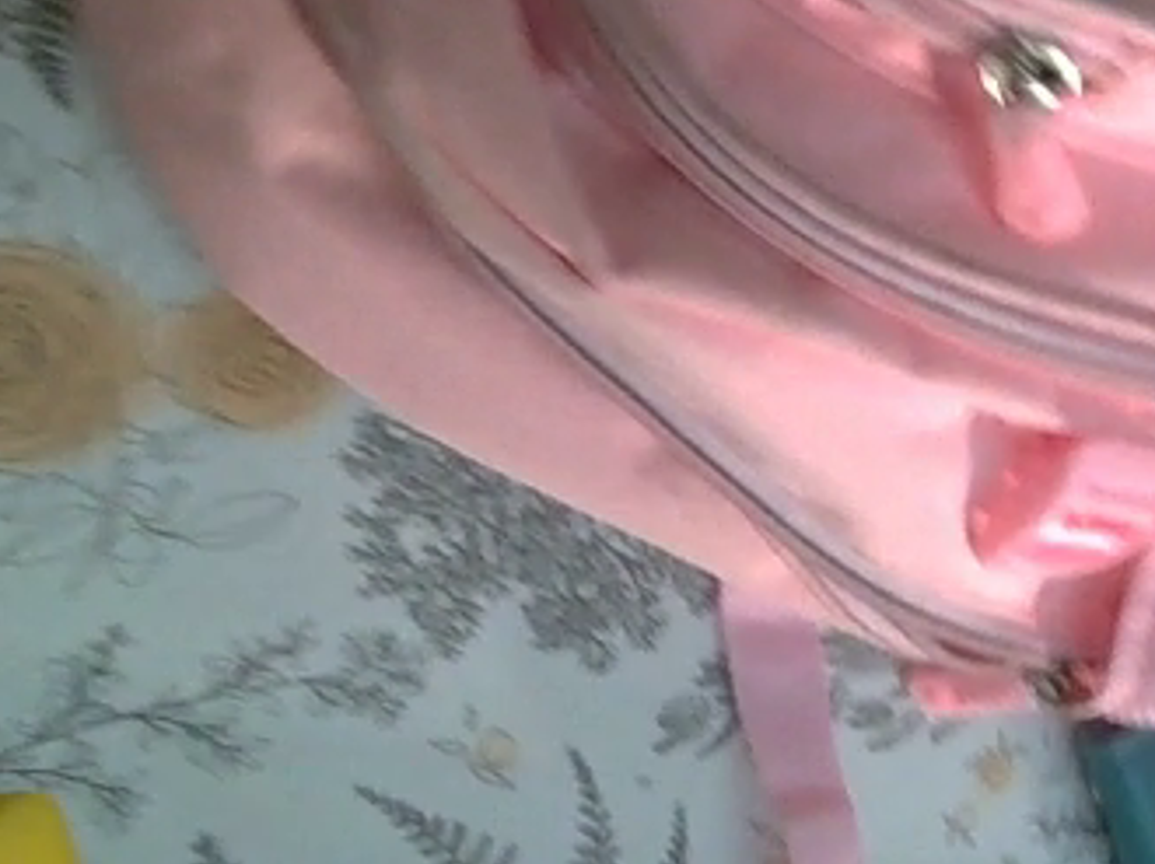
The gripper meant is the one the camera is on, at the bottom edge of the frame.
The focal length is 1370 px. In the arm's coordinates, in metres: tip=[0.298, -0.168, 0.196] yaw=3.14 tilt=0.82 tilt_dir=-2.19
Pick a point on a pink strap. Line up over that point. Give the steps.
Pink strap: pixel (775, 652)
Where the gripper would land: (230, 703)
Error right in the picture ≈ 0.115 m
Error up in the picture ≈ 0.006 m
Picture right, in the arm's axes = (cos(yaw), sin(yaw)) = (cos(3.14), sin(3.14)) = (-1.000, 0.002)
Picture up, in the arm's axes = (-sin(yaw), cos(yaw)) = (-0.002, -1.000)
Move = error right × picture right + error up × picture up = 0.115 × (-1.000, 0.002) + 0.006 × (-0.002, -1.000) = (-0.115, -0.006) m
Target = tip + move = (0.298, -0.168) + (-0.115, -0.006) = (0.183, -0.174) m
Distance to move = √((-0.115)² + (-0.006)²) = 0.115 m
Lined up before moving (within 0.02 m)? 0.115 ≥ 0.02, so no
